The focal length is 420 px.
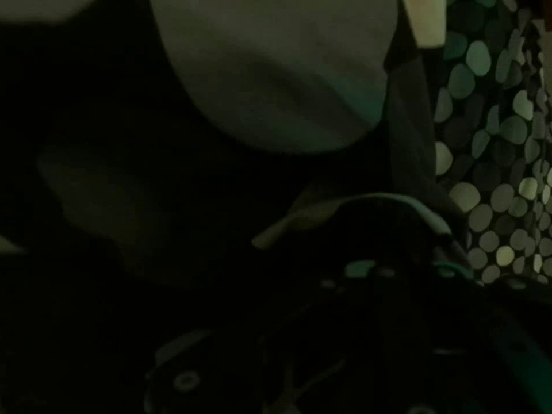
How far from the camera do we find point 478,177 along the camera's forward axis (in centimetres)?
38.4

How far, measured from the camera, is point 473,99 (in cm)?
36.1

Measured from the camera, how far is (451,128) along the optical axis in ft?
1.181

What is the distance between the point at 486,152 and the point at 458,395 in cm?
35.2

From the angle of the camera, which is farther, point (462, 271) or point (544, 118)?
point (544, 118)

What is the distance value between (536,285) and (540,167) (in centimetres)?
36.0

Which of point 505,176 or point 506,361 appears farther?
point 505,176

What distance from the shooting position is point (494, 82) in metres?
0.370

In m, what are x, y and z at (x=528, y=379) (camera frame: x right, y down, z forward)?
(0.046, 0.031, 0.073)

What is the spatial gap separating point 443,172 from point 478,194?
0.167ft

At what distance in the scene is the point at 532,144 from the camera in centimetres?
40.3

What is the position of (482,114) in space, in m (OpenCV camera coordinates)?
(0.187, -0.085, 0.369)

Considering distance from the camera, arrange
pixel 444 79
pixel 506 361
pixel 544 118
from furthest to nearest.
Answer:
pixel 544 118 → pixel 444 79 → pixel 506 361

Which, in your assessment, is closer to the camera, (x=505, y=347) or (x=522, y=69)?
(x=505, y=347)

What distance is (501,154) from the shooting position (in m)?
0.386

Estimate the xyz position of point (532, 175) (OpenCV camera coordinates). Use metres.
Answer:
(0.258, -0.032, 0.404)

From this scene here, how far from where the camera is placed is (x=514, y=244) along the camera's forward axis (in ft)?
1.367

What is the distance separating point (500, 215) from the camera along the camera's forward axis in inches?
15.93

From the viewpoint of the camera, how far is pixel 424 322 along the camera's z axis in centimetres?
9.6

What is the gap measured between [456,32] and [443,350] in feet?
1.075

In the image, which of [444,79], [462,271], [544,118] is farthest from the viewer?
[544,118]

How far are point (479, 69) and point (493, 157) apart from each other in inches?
3.26

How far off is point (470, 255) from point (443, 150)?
120 mm
